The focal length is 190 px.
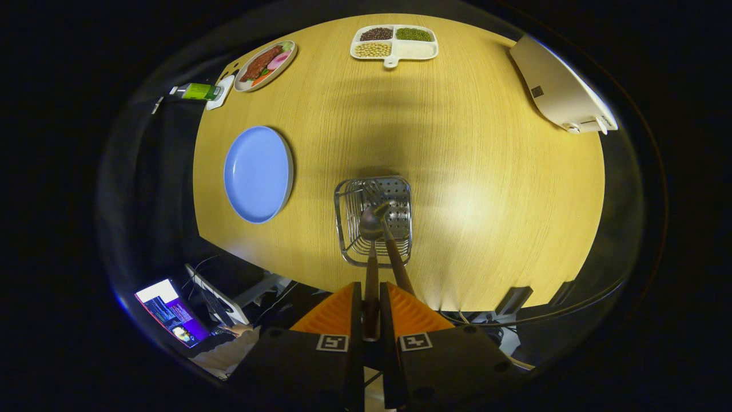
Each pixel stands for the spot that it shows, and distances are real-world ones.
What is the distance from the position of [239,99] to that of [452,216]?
0.579 metres

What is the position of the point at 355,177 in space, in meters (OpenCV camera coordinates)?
(-0.022, -0.063, 0.275)

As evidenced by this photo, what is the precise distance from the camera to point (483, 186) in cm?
22.6

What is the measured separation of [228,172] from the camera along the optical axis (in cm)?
31.3

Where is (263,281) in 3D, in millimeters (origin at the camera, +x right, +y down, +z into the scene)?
(-798, 574, 1142)

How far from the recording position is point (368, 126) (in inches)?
9.89

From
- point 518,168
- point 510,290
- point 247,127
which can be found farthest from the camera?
point 247,127

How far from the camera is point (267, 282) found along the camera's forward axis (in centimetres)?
115.7

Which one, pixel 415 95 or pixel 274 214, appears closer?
pixel 415 95

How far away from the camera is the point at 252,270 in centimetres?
118.1

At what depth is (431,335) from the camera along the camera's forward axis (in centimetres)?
6.3

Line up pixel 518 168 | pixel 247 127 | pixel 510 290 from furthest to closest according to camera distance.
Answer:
pixel 247 127, pixel 510 290, pixel 518 168

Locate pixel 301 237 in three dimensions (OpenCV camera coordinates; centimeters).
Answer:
(-12.7, 5.0, 32.3)

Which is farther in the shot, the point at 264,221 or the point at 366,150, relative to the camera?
the point at 264,221

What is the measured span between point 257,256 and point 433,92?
508 millimetres

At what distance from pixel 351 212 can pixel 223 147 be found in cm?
40.4

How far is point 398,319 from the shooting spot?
8.7 centimetres

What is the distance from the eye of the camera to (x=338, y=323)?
0.270 ft

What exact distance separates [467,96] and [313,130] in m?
0.256

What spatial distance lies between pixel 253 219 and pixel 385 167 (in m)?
0.279

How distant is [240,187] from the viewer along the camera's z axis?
1.091ft

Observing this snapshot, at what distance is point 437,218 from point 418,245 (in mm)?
54
